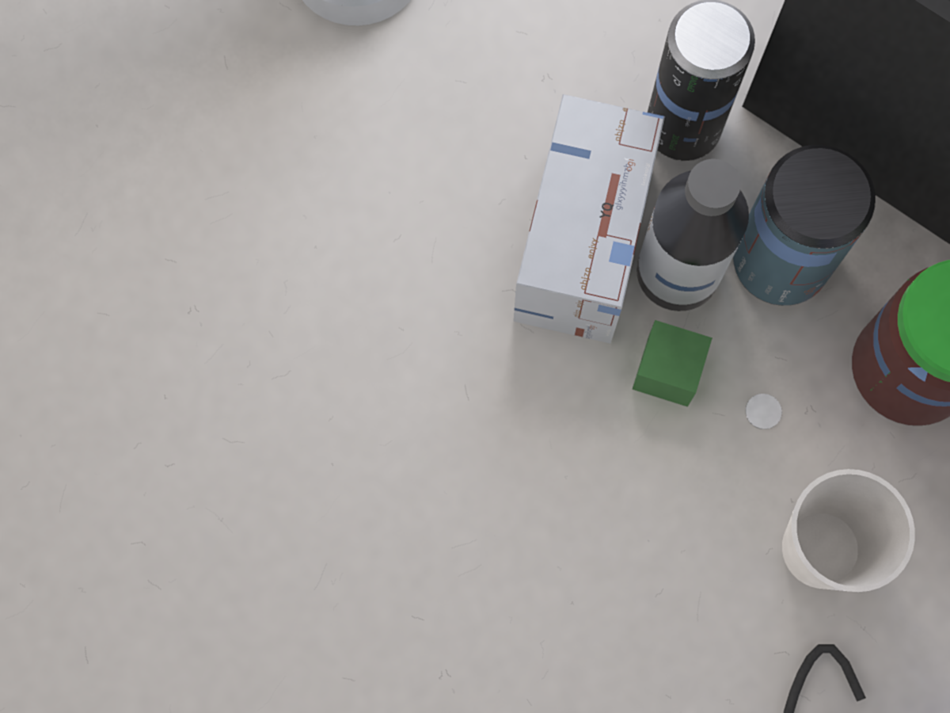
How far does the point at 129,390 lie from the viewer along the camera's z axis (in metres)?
0.959

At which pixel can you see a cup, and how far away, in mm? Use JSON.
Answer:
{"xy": [849, 532], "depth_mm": 928}

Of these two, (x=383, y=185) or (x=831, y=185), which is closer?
(x=831, y=185)

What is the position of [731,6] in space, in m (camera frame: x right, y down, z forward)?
(0.156, -0.213, 0.884)

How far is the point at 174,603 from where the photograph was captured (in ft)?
3.024

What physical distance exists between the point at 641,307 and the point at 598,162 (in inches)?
4.41

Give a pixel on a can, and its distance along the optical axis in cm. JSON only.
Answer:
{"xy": [803, 223], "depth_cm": 85.8}

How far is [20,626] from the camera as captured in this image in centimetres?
91.8

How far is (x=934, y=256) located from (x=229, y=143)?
1.598 ft

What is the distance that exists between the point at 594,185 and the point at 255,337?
0.248 meters

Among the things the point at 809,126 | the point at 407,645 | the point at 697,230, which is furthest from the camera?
the point at 809,126

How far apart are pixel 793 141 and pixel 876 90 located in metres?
0.122

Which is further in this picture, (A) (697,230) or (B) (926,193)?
(B) (926,193)

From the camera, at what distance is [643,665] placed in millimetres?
911

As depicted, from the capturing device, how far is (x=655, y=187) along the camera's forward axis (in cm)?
99.5

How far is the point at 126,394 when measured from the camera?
0.958m

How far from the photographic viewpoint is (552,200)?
0.907 meters

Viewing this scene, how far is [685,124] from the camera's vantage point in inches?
37.03

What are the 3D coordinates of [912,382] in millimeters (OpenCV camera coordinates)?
(262, 15, 870)
